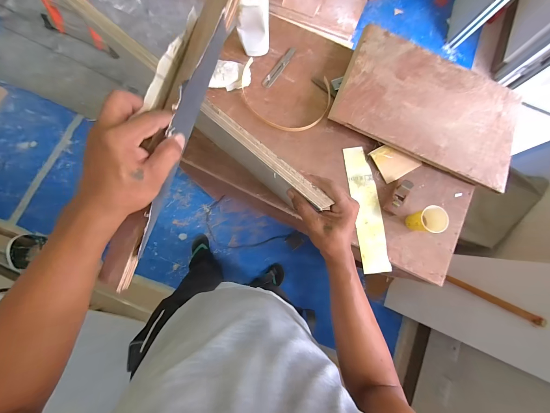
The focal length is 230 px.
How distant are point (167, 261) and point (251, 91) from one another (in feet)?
3.72

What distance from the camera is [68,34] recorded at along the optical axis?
1.69m

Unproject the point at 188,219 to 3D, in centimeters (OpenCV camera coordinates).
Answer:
(-54.4, 8.3, 146.2)

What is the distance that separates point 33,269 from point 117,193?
0.368ft

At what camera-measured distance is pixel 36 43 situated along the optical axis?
58.98 inches

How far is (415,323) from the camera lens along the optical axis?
4.171 ft

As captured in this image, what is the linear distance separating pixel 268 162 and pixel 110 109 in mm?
189

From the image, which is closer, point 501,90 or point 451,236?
point 451,236

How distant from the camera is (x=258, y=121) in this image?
73.3 cm

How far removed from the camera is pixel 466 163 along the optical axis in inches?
27.87

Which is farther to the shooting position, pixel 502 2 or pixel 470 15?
pixel 470 15

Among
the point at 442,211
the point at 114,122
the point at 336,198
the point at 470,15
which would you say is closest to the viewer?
the point at 114,122

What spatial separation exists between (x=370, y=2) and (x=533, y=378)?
245.3cm

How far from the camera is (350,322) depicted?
14.28 inches

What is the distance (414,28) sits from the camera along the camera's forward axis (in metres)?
1.73

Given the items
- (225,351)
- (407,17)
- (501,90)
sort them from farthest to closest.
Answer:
(407,17) > (501,90) > (225,351)

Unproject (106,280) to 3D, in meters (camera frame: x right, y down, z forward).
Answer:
(-0.925, 0.408, 1.270)

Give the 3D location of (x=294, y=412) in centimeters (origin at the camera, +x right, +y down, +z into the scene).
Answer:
(1.7, 18.0, 20.2)

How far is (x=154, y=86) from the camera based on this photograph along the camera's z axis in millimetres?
269

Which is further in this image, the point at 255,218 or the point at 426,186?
the point at 255,218

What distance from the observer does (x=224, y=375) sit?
0.23m

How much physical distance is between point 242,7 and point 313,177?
59.1 centimetres

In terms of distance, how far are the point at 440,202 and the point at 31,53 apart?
2.45m
